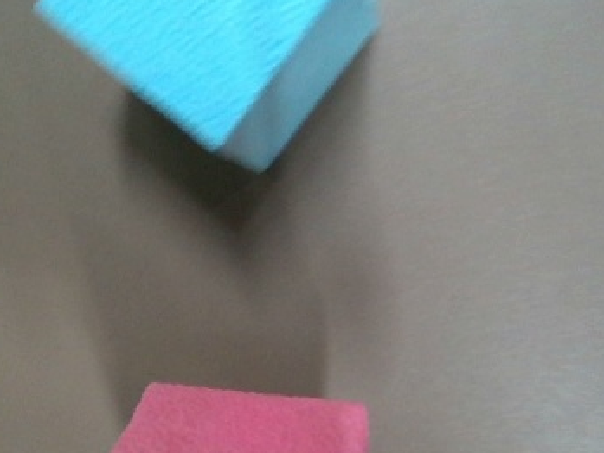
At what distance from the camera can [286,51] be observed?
6.26 inches

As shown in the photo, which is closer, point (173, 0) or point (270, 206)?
point (173, 0)

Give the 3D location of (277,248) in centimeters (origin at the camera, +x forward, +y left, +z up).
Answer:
(22.2, 0.8, -0.7)

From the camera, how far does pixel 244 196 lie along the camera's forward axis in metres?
0.223

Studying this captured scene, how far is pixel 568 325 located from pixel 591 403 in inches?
1.02

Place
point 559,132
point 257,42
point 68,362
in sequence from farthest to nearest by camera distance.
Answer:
point 68,362
point 559,132
point 257,42

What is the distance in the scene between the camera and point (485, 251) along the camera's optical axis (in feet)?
0.699

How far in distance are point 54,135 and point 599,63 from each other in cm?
17.8

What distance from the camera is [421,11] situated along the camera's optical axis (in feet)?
0.706

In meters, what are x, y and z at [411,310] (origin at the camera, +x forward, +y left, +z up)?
(0.216, -0.035, -0.027)

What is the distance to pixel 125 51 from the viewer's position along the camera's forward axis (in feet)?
0.536

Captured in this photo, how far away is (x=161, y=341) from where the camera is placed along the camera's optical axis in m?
0.227

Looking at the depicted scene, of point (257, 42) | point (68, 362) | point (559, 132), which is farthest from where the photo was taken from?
point (68, 362)

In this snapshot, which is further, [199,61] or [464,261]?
[464,261]

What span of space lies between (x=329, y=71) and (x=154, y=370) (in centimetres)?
11.5

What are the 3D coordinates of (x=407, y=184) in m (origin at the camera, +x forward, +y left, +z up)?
(0.216, -0.033, 0.013)

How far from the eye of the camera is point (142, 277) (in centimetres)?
22.8

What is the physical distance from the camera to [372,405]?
8.58 inches

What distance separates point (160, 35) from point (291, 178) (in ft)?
0.238

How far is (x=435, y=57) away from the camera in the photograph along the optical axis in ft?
0.705

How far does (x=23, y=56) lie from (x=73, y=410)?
0.125m

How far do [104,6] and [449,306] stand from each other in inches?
5.24

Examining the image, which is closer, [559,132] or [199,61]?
[199,61]
